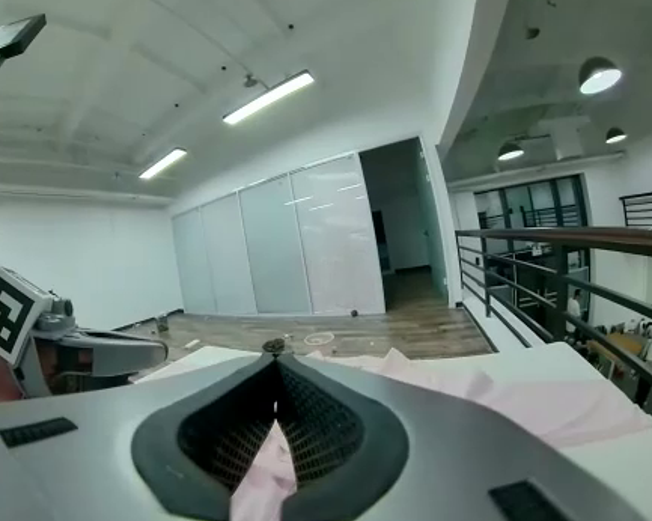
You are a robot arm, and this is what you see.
Q1. Is pixel (428, 112) nearer the camera than pixel (259, 274), or is it the reverse?
A1. pixel (428, 112)

Q2. Is pixel (211, 113) nearer the camera than pixel (438, 128), or is it the reverse?
A2. pixel (438, 128)

Q3. Is pixel (187, 345) nearer the camera than pixel (127, 249), or is it the reverse?
A3. pixel (187, 345)

Q4. How far from the camera would you say pixel (395, 127) is in meters?
A4. 2.90

